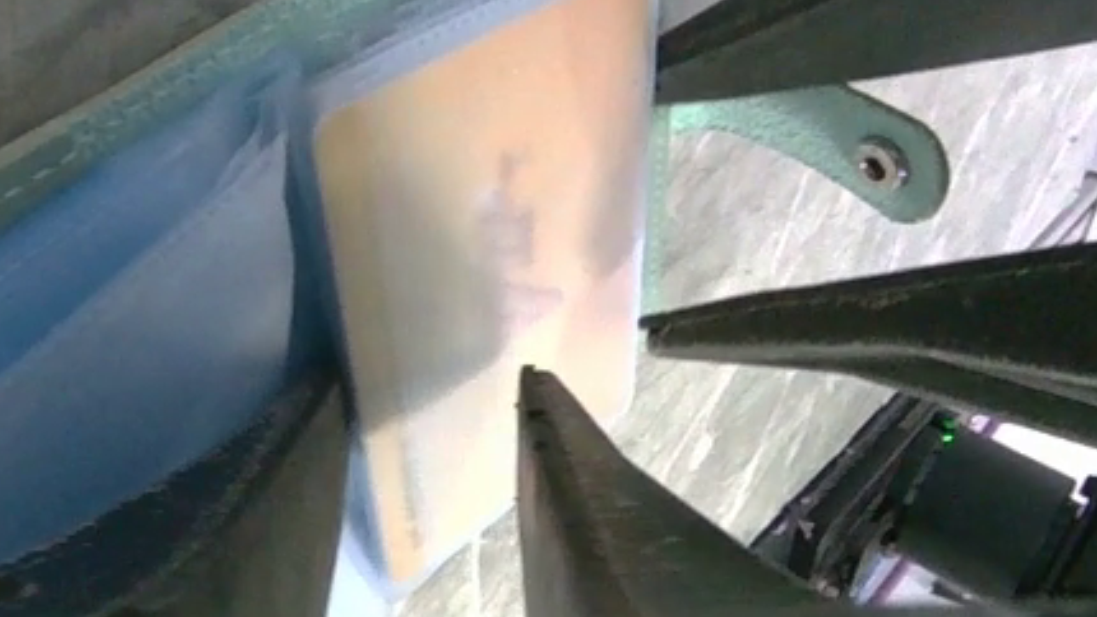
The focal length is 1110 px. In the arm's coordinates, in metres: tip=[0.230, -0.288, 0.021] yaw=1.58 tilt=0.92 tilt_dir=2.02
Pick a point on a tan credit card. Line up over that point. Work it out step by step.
Tan credit card: at (488, 154)
Going straight down, the gripper lands at: (421, 385)
Error right in the image ~ 0.011 m
Error up in the image ~ 0.031 m
Image right, in the arm's axes = (cos(yaw), sin(yaw)) = (cos(1.58), sin(1.58)) = (-0.009, 1.000)
Image up, in the arm's axes = (-sin(yaw), cos(yaw)) = (-1.000, -0.009)
Move = error right * image right + error up * image up = 0.011 * (-0.009, 1.000) + 0.031 * (-1.000, -0.009) = (-0.031, 0.011) m
New position = tip + move = (0.230, -0.288) + (-0.031, 0.011) = (0.199, -0.277) m
Length of the move = sqrt((-0.031)**2 + 0.011**2) = 0.033 m
Already lined up (within 0.02 m)? 0.033 >= 0.02, so no
